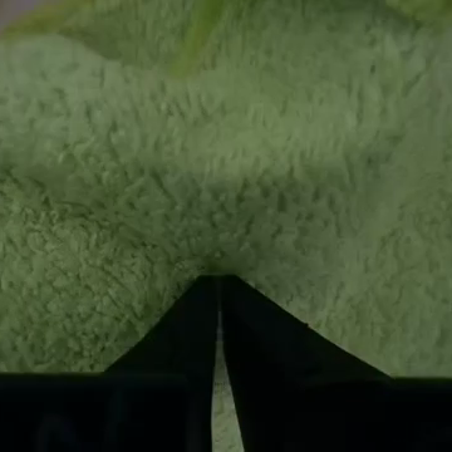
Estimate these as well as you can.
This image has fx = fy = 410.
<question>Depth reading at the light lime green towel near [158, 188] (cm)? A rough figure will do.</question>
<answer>10 cm</answer>
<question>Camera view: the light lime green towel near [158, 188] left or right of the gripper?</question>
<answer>left</answer>
